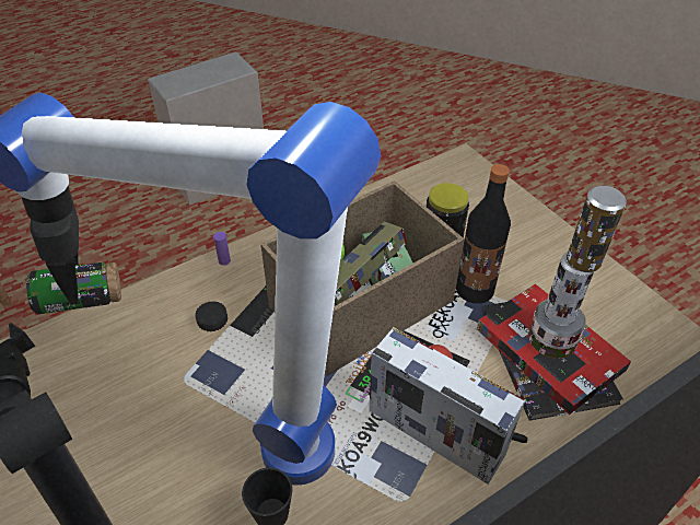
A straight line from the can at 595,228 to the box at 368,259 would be 0.40 m long.
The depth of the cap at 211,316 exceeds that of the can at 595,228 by 0.30 m.
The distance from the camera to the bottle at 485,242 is 1.18 m.
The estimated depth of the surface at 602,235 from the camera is 0.96 m.
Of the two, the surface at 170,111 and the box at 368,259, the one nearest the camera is the box at 368,259.
